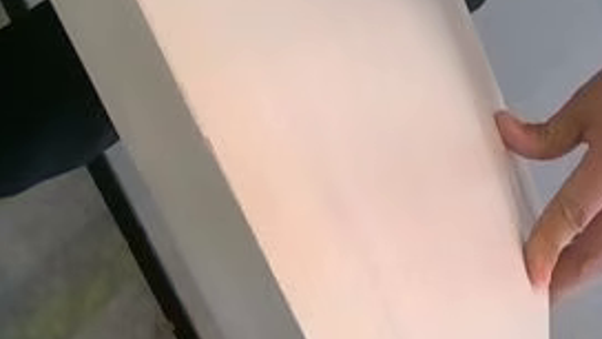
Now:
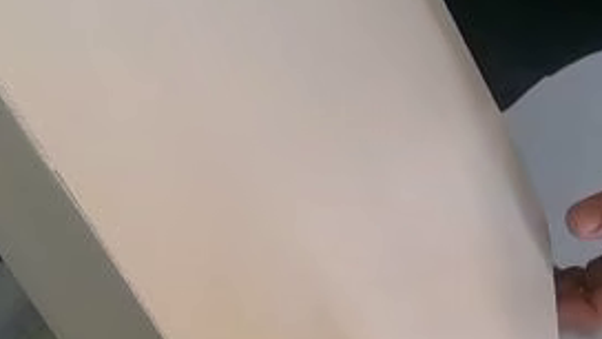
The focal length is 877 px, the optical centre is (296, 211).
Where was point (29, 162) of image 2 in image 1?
[181, 120]
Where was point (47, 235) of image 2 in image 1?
[186, 176]
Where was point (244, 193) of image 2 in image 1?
[317, 163]
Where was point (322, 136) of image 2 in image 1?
[372, 125]
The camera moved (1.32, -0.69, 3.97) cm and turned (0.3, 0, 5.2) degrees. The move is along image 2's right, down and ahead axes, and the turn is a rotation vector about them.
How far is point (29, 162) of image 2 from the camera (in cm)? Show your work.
Match in image 1: (181, 120)
Lens distortion: small
With the camera's turn undone = (181, 120) rotated by (-0.3, 0, -5.2) degrees = (173, 135)
Parallax in x = 173 - 29 = 144 px
Pixels from centre = 173 - 296 = -123 px
Depth = (focal length * move right - pixels from centre * move ahead) / parallax = (877 * 1.32 - (-123) * 3.97) / 144 = (1157.64 - (-488.31)) / 144 = 1645.95 / 144 = 11.4 cm
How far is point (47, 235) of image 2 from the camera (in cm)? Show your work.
Match in image 1: (186, 176)
Lens distortion: small
With the camera's turn undone = (186, 176) rotated by (-0.3, 0, -5.2) degrees = (184, 191)
Parallax in x = 184 - 47 = 137 px
Pixels from centre = 184 - 296 = -112 px
Depth = (focal length * move right - pixels from centre * move ahead) / parallax = (877 * 1.32 - (-112) * 3.97) / 137 = (1157.64 - (-444.64)) / 137 = 1602.28 / 137 = 11.7 cm
